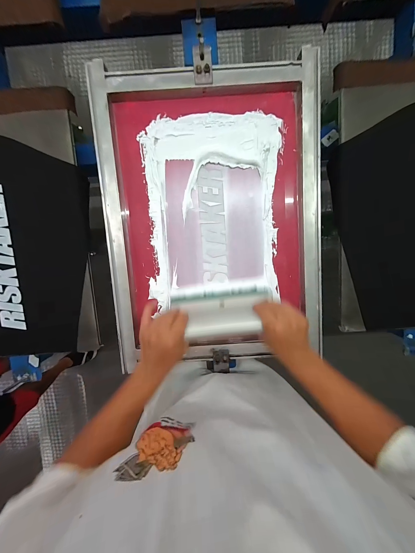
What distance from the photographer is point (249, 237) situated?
46.1 cm

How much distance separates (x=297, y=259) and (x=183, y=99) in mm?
435

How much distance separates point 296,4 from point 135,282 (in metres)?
0.74

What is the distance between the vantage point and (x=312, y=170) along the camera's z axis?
41.6cm

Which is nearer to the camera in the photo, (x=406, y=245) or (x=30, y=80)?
(x=406, y=245)

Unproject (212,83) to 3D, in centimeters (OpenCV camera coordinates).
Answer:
(1.1, -39.4, 39.7)

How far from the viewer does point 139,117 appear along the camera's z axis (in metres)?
0.42

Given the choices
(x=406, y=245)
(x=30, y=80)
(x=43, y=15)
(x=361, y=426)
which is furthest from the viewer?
(x=30, y=80)

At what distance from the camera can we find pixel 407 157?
62.4 cm

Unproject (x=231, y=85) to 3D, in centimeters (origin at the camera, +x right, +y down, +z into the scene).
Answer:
(5.1, -39.6, 40.4)

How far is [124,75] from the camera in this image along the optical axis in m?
0.39

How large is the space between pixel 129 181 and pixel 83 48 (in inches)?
50.85

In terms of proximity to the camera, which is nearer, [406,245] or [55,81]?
[406,245]

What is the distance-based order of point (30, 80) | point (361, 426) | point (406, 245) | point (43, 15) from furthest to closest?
1. point (30, 80)
2. point (406, 245)
3. point (43, 15)
4. point (361, 426)

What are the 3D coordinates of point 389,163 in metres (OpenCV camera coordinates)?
(0.615, -0.382, 0.657)

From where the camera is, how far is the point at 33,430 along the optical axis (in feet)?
4.34

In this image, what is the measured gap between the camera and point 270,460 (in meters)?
0.19

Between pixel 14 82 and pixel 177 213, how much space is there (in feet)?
5.36

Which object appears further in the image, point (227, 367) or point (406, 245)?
point (406, 245)

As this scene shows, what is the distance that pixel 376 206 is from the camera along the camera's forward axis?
0.72 metres

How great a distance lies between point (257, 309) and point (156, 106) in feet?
1.58

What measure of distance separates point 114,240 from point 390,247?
893 millimetres

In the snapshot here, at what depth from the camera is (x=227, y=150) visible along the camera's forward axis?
0.43 metres
